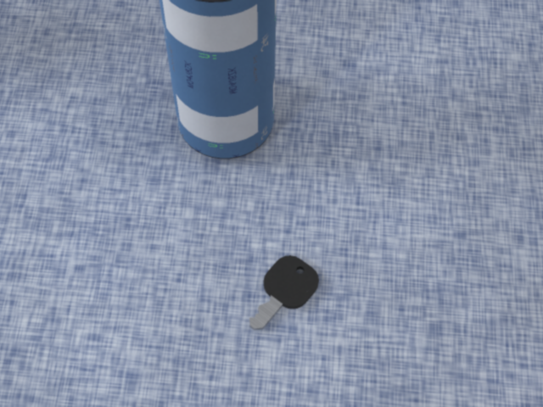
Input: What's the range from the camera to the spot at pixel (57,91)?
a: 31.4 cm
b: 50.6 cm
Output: b
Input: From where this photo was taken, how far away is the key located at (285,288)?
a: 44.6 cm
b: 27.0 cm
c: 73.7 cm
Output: a
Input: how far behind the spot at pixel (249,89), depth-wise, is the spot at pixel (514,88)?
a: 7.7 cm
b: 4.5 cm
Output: a
